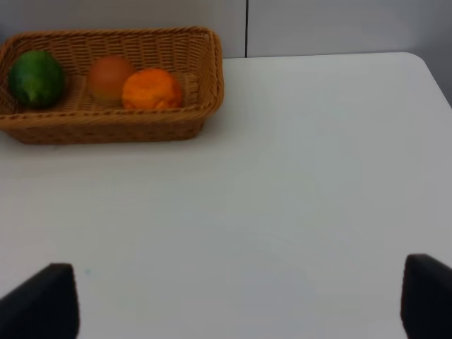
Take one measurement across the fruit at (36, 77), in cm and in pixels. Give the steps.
True size ≈ 7.4 cm
Opposite edges: (36, 50), (36, 107)
Apparent size = 107 - 50 = 57 px
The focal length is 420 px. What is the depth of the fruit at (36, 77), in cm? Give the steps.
Depth = focal length · true size / apparent size = 420 · 7.4 / 57 = 54.5 cm
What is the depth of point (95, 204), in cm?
47.9
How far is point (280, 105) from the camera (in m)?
0.591
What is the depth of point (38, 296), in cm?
9.8
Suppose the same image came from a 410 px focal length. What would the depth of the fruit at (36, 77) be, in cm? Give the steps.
Depth = focal length · true size / apparent size = 410 · 7.4 / 57 = 53.2 cm
